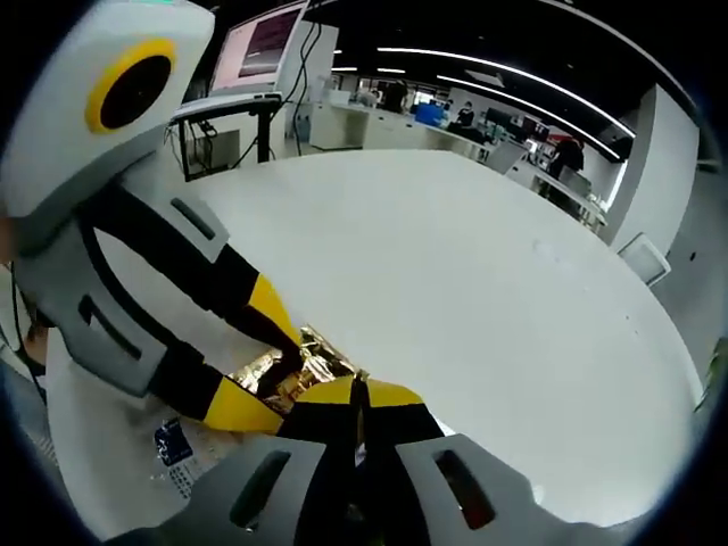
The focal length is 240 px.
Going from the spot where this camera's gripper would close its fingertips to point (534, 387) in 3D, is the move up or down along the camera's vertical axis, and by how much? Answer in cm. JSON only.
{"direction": "down", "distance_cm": 2.7}

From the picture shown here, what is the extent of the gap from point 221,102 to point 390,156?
404 mm

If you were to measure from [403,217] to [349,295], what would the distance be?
148 mm

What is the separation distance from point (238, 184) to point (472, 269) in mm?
327

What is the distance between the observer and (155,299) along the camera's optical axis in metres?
0.136

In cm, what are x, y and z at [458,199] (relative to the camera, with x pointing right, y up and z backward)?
(17.1, 12.9, -37.9)

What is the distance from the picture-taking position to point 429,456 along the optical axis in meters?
0.049

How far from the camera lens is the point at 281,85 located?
356 mm

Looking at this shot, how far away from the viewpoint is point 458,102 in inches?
153.72

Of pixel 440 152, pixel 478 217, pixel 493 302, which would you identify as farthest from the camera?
pixel 440 152

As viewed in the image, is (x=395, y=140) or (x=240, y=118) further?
(x=395, y=140)

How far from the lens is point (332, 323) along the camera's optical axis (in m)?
0.154

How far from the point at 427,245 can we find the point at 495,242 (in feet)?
0.373

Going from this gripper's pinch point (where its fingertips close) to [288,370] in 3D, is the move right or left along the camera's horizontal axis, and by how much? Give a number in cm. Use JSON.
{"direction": "left", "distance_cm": 5.1}

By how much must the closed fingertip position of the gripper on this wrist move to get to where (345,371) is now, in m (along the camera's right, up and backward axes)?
(-0.020, 0.001, -0.001)

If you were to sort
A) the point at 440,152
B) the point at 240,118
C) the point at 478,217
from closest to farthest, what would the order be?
the point at 478,217 < the point at 440,152 < the point at 240,118

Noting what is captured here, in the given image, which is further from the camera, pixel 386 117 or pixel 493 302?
pixel 386 117

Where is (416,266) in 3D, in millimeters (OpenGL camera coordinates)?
(51, 7, -213)

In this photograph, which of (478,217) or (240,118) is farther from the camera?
(240,118)

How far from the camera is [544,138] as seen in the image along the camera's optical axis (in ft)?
9.859

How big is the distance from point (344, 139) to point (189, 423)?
12.457 feet

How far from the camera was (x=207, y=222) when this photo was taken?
0.303 feet

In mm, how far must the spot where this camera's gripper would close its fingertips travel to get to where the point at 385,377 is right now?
5

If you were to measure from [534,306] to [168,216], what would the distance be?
0.937 ft

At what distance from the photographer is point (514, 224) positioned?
35.1cm

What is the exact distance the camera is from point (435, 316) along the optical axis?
0.559 feet

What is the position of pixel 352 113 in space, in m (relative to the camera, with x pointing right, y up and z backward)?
(-0.122, 2.361, -2.964)
